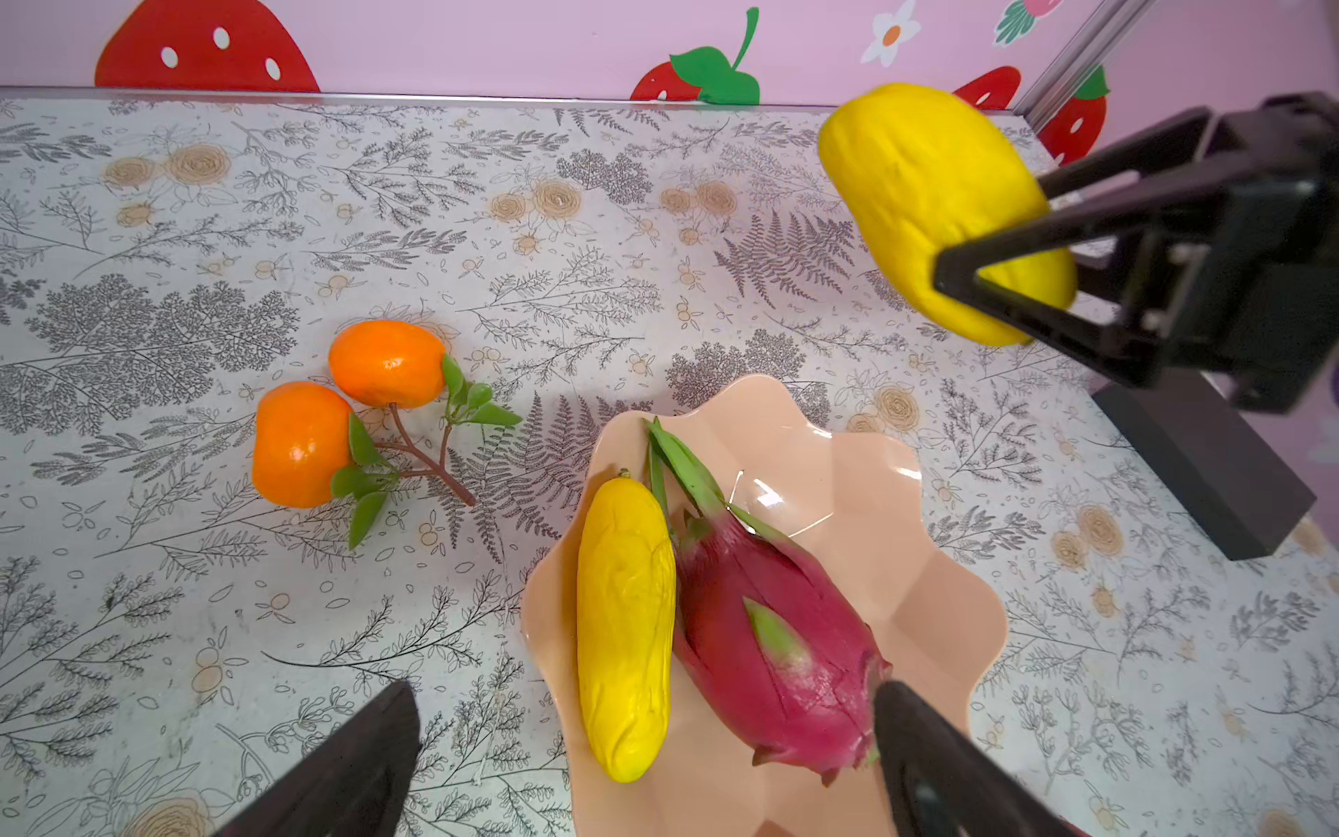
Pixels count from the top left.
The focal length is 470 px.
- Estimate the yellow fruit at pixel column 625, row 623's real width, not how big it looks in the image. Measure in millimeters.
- 42 mm
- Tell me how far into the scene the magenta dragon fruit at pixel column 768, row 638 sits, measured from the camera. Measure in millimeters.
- 204 mm
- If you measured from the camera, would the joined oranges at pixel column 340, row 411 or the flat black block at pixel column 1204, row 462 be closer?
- the joined oranges
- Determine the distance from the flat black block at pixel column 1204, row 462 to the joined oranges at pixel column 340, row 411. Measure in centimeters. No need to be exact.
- 63 cm
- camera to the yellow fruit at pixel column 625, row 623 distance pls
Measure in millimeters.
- 199 mm
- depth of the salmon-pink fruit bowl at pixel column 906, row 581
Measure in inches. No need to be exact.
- 11 in
